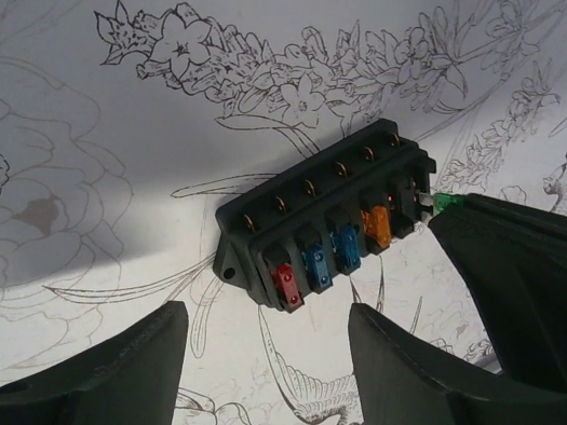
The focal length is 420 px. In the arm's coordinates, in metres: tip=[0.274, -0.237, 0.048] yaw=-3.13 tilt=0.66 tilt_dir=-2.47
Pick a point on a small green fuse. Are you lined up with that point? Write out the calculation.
Small green fuse: pixel (442, 199)
Going straight down, the gripper lands at: (206, 262)
Offset right in the picture: about 0.079 m
Offset up in the picture: about 0.029 m
Picture right, in the arm's axes = (cos(yaw), sin(yaw)) = (cos(-3.13), sin(-3.13)) = (-1.000, -0.012)
Picture up, in the arm's axes = (-sin(yaw), cos(yaw)) = (0.012, -1.000)
Move = offset right * picture right + offset up * picture up = 0.079 * (-1.000, -0.012) + 0.029 * (0.012, -1.000) = (-0.079, -0.030) m
Goal = tip + move = (0.274, -0.237) + (-0.079, -0.030) = (0.195, -0.267) m
Length of the move = sqrt((-0.079)^2 + (-0.030)^2) = 0.085 m
Lined up (within 0.02 m)? 0.085 >= 0.02, so no
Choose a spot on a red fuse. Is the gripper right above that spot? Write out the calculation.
Red fuse: pixel (284, 278)
Going straight down, the gripper lands at: (206, 262)
Offset right in the picture: about 0.018 m
Offset up in the picture: about 0.003 m
Picture right, in the arm's axes = (cos(yaw), sin(yaw)) = (cos(-3.13), sin(-3.13)) = (-1.000, -0.012)
Picture up, in the arm's axes = (-sin(yaw), cos(yaw)) = (0.012, -1.000)
Move = offset right * picture right + offset up * picture up = 0.018 * (-1.000, -0.012) + 0.003 * (0.012, -1.000) = (-0.018, -0.003) m
Goal = tip + move = (0.274, -0.237) + (-0.018, -0.003) = (0.256, -0.240) m
Length of the move = sqrt((-0.018)^2 + (-0.003)^2) = 0.018 m
Lined up (within 0.02 m)? 0.018 < 0.02, so yes
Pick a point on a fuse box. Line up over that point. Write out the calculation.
Fuse box: pixel (306, 228)
Going straight down, the gripper lands at: (206, 262)
Offset right in the picture: about 0.031 m
Offset up in the picture: about 0.020 m
Picture right, in the arm's axes = (cos(yaw), sin(yaw)) = (cos(-3.13), sin(-3.13)) = (-1.000, -0.012)
Picture up, in the arm's axes = (-sin(yaw), cos(yaw)) = (0.012, -1.000)
Move = offset right * picture right + offset up * picture up = 0.031 * (-1.000, -0.012) + 0.020 * (0.012, -1.000) = (-0.031, -0.020) m
Goal = tip + move = (0.274, -0.237) + (-0.031, -0.020) = (0.243, -0.257) m
Length of the move = sqrt((-0.031)^2 + (-0.020)^2) = 0.037 m
Lined up before the move (within 0.02 m)? 0.037 >= 0.02, so no
